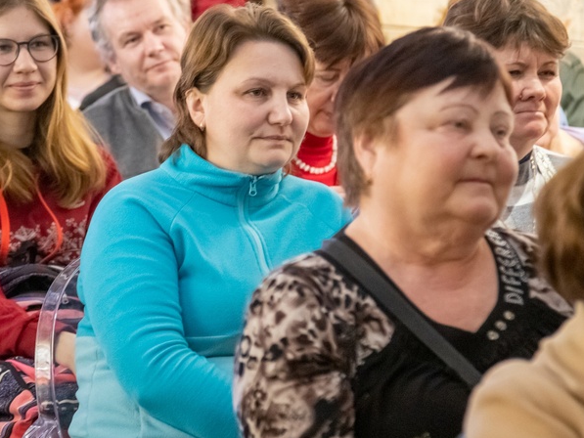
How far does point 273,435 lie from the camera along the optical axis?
9.49 ft

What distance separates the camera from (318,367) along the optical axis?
114 inches

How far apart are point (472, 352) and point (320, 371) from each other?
0.22 metres

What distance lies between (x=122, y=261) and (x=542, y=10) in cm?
115

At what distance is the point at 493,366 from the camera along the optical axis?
2.97 metres

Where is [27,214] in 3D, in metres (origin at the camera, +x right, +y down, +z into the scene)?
(-0.60, -0.01, 5.07)

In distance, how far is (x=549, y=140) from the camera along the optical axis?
5.25 meters

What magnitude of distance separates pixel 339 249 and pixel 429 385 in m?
0.26

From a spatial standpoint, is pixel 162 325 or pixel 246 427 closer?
pixel 246 427

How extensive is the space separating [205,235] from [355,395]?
106cm

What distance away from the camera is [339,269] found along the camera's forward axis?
3.00 metres

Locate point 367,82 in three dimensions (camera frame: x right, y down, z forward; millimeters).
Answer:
(104, -189, 3092)

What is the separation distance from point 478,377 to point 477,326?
0.45 feet

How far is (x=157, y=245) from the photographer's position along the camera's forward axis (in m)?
3.83

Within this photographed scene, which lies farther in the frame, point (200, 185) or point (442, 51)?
point (200, 185)

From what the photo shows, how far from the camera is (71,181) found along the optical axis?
5.20m

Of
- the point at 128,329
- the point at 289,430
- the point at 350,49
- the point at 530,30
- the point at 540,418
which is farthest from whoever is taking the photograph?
the point at 350,49

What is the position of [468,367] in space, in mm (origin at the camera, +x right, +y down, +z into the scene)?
(228, 192, 2897)

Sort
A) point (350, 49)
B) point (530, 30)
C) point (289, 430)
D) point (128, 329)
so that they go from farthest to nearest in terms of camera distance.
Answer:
point (350, 49)
point (530, 30)
point (128, 329)
point (289, 430)

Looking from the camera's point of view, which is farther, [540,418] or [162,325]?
[162,325]

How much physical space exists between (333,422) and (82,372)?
1176 mm

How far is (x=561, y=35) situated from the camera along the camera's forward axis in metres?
4.47

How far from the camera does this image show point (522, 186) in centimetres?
457
